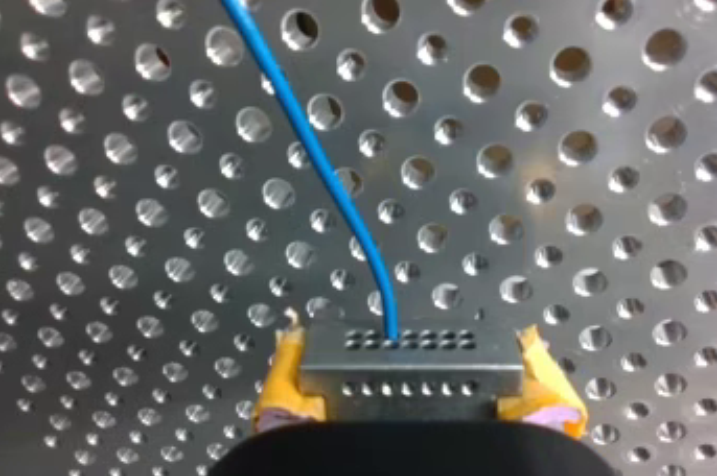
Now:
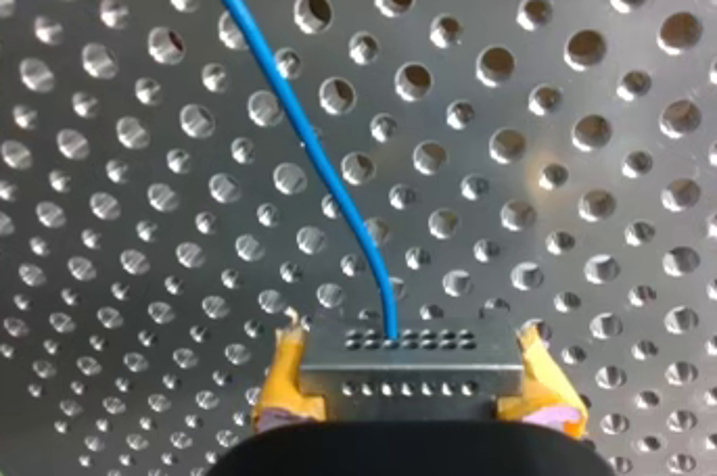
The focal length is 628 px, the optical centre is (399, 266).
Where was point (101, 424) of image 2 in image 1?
[91, 438]
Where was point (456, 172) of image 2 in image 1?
[444, 186]
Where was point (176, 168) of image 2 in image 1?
[164, 183]
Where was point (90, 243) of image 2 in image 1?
[79, 258]
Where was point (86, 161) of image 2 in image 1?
[74, 177]
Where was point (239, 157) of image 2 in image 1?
[227, 172]
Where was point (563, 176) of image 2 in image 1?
[550, 191]
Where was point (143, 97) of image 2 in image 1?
[130, 113]
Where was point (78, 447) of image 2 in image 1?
[68, 461]
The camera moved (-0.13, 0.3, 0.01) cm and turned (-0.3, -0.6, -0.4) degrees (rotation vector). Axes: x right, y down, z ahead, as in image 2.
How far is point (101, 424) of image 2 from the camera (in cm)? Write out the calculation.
Same point in image 1: (91, 438)
Lens distortion: small
Without the rotation = (91, 438) rotated by (0.3, 0.6, 0.4) degrees = (98, 431)
Disparity in y = 431 - 424 = 7 px, too small to triangulate
Depth ≈ 25.3 cm
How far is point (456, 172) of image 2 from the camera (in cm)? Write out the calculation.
Same point in image 1: (444, 186)
Lens distortion: small
Without the rotation = (444, 186) rotated by (0.3, 0.6, 0.4) degrees = (451, 183)
Disparity in y = 183 - 172 = 11 px
Pixels from centre = 183 - 266 = -83 px
Depth = (focal length × move down - pixels from centre × move ahead) / disparity = (628 × 0.3 - (-83) × 0.01) / 11 = (188.4 - (-0.83)) / 11 = 189.23 / 11 = 17.2 cm
